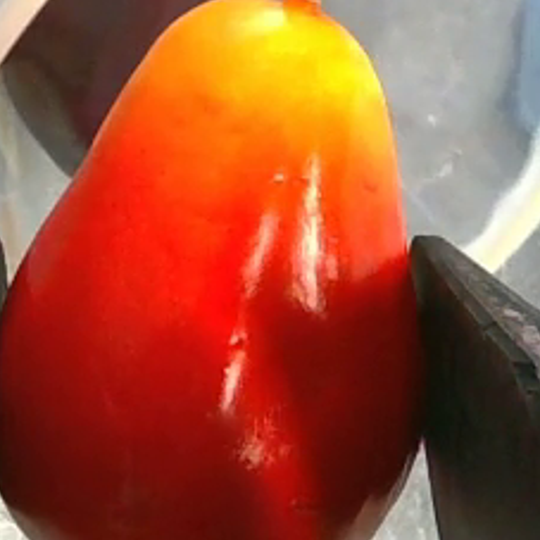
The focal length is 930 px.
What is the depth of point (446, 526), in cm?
12.5
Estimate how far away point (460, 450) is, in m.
0.116
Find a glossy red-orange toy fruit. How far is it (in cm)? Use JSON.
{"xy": [203, 372], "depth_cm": 10.7}
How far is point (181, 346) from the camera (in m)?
0.107
